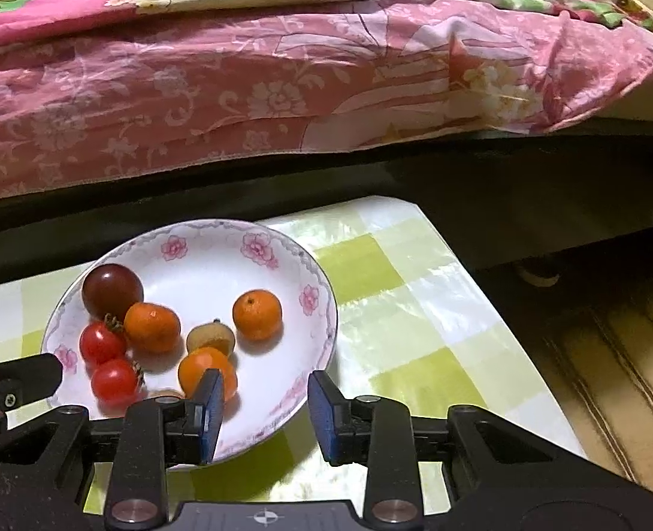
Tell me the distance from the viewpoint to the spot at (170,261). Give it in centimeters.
31.1

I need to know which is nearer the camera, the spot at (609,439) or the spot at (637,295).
spot at (609,439)

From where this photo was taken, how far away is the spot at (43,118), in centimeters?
26.7

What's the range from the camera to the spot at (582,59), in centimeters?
36.5

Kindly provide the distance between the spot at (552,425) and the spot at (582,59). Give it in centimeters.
35.6

